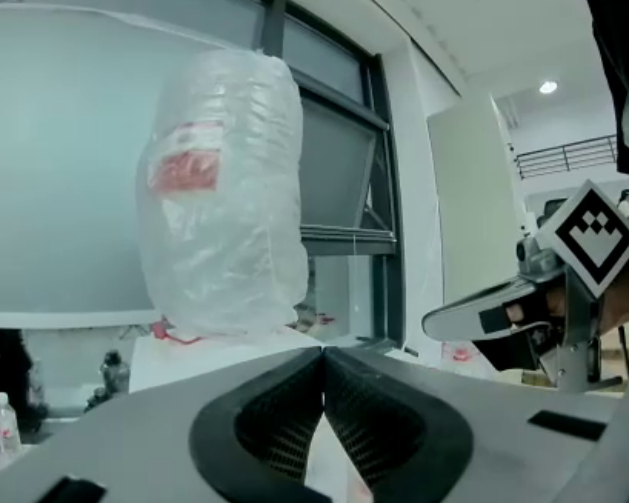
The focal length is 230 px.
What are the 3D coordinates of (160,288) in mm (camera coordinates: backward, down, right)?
(-301, 56, -221)

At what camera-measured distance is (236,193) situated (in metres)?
0.304

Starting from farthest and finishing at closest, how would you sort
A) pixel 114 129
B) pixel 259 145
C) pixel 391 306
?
pixel 391 306, pixel 114 129, pixel 259 145

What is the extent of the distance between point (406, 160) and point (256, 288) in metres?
1.670

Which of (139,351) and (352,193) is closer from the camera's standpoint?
(139,351)

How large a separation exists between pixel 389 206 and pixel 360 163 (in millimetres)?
381

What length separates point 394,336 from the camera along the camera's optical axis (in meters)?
1.674

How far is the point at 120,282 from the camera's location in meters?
0.724

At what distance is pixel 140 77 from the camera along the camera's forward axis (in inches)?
28.51

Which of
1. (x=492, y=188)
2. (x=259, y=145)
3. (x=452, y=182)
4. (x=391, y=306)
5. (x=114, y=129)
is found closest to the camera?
(x=259, y=145)

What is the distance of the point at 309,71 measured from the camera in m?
1.376

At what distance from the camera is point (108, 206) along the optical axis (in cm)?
70.0

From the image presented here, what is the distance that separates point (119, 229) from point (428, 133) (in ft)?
6.202

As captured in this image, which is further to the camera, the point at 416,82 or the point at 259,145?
the point at 416,82

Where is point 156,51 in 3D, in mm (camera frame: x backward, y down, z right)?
(-746, -927, -759)

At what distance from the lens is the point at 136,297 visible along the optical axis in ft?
2.481

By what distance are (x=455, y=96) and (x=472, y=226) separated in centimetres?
212.0

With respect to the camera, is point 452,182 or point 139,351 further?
point 452,182

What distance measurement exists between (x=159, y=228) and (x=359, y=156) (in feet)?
5.091

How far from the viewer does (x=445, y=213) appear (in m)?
1.399

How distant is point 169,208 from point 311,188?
1082 mm

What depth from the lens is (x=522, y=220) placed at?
3.510ft

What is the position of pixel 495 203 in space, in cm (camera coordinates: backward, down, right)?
(-112.4, -26.6, 105.9)
